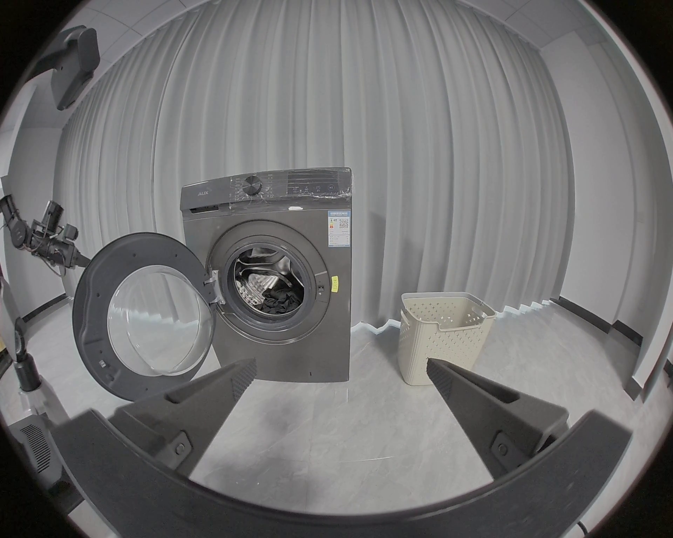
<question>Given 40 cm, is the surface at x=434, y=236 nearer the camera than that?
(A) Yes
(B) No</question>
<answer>B</answer>
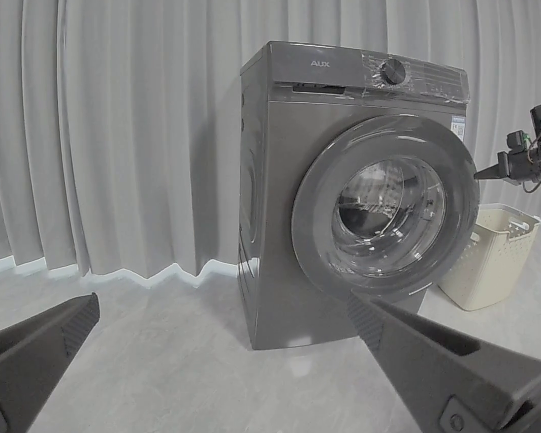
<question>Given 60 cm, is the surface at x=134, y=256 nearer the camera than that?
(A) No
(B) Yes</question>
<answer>A</answer>
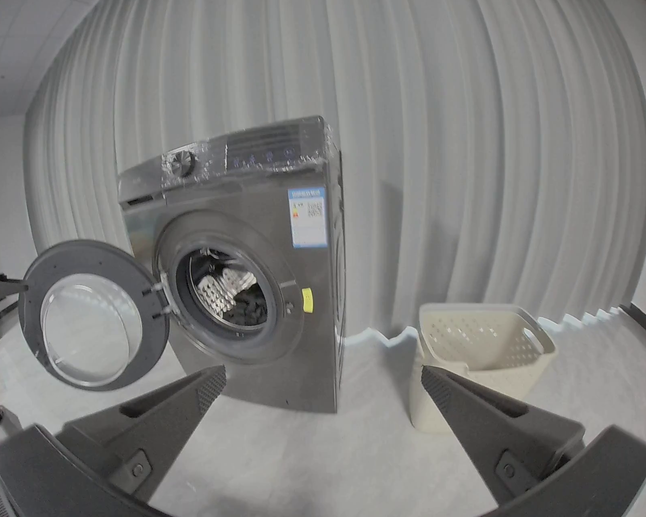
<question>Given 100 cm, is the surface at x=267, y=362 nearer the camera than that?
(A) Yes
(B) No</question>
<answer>A</answer>
